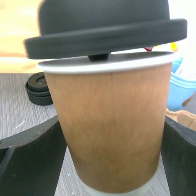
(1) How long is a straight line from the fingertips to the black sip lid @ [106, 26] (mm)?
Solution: 100 millimeters
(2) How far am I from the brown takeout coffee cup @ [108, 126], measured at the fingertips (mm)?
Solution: 68 millimeters
